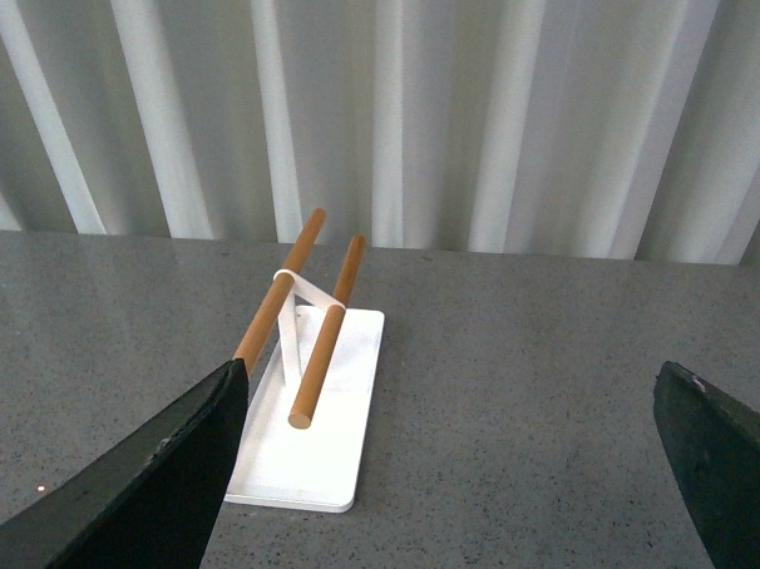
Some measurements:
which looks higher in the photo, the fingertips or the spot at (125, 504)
the fingertips
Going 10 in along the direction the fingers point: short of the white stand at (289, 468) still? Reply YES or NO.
NO
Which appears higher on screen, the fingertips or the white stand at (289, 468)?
the fingertips
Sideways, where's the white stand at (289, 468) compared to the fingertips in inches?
left 3.8 in
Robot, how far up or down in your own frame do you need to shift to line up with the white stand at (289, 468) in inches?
down 10.4 in
